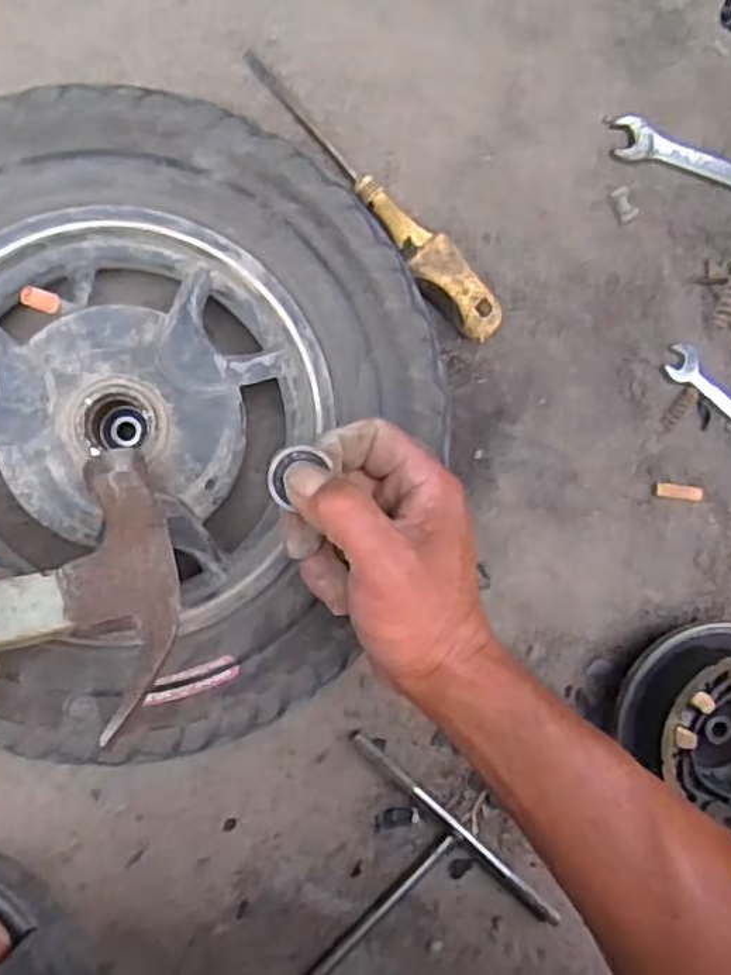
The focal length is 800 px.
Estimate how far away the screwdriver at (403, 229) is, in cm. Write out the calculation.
Edges: (255, 52), (484, 341)
Actual span across the view: about 22.0 cm
Span in the image = sqrt((484 - 255)^2 + (341 - 52)^2) = 369 px
Distance = focal length * actual span / span in the image = 800 * 22.0 / 369 = 47.7 cm
